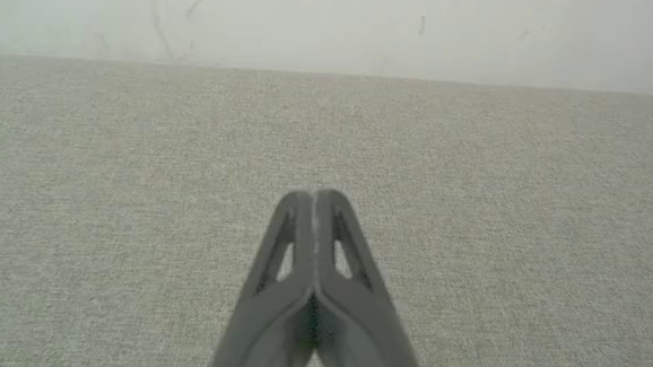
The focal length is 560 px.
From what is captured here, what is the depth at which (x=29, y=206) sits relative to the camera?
267mm

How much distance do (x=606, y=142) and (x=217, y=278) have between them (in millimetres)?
252

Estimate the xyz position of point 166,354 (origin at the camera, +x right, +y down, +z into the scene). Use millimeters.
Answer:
(-58, 62, 210)

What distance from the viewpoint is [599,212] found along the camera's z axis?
11.34 inches

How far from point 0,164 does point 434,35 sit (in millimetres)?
420

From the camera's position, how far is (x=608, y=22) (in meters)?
0.56

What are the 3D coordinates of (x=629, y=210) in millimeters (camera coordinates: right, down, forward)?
(158, 14, 291)

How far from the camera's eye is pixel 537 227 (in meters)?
0.28

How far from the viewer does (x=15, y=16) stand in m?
0.55

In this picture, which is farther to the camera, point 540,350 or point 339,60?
point 339,60

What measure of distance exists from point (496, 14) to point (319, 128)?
0.31m

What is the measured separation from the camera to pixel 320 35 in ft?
1.86

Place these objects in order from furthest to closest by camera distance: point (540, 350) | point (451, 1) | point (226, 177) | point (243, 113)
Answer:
point (451, 1) > point (243, 113) > point (226, 177) > point (540, 350)

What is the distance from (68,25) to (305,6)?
0.798ft

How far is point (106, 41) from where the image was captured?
0.57 metres

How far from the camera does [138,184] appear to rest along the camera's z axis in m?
0.28

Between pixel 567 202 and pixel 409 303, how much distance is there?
0.377 feet

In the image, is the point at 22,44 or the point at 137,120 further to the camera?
the point at 22,44

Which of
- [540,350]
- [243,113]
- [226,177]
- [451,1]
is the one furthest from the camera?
[451,1]

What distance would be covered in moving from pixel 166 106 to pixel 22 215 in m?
0.12

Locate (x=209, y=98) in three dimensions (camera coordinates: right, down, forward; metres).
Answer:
(-0.079, -0.057, 0.370)

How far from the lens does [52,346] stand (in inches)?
8.23

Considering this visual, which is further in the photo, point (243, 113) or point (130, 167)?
point (243, 113)
